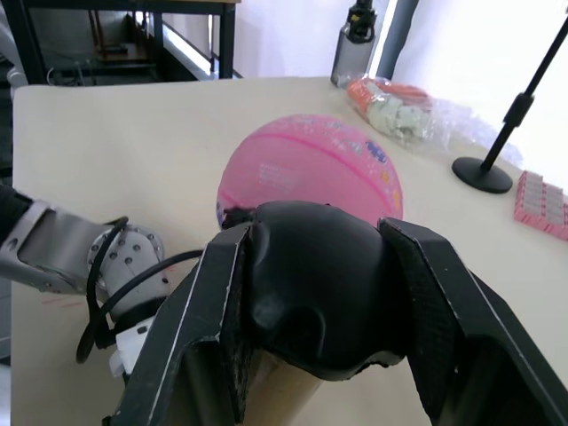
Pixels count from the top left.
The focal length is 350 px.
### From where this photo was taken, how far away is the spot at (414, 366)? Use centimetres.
7.0 cm

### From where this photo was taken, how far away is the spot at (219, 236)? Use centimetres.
8.1 cm

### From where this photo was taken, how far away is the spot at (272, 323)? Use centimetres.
6.6 cm

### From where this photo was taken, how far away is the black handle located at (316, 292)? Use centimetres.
6.7 cm

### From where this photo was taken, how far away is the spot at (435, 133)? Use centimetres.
62.7 cm

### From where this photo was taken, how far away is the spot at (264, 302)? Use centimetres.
6.7 cm

